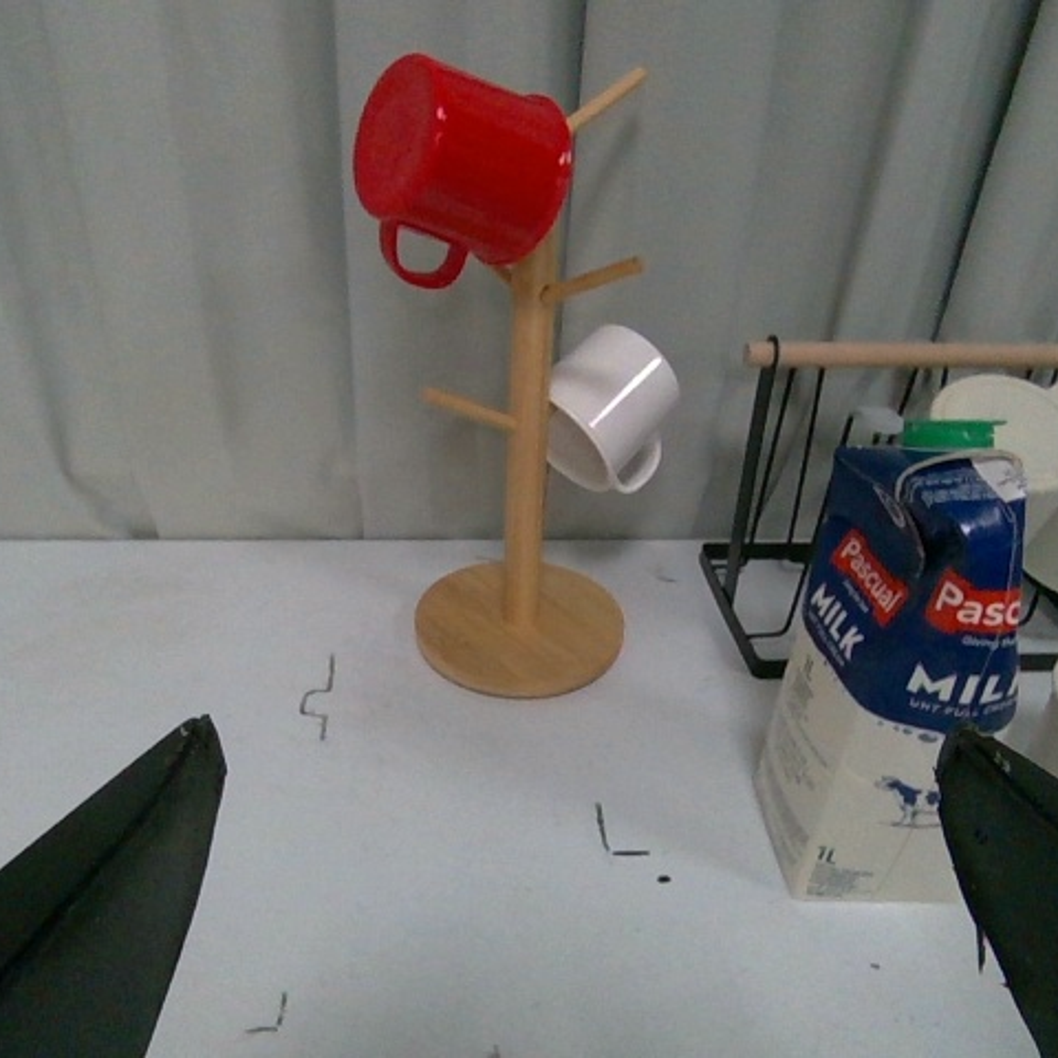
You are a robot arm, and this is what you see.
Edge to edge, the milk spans 0.090 m.
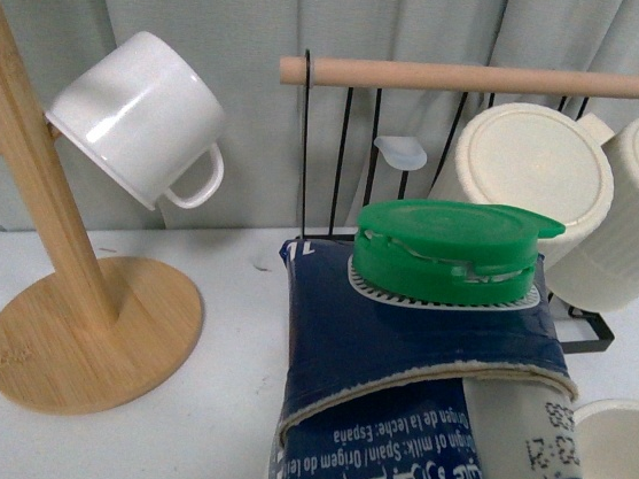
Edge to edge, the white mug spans 0.088 m.
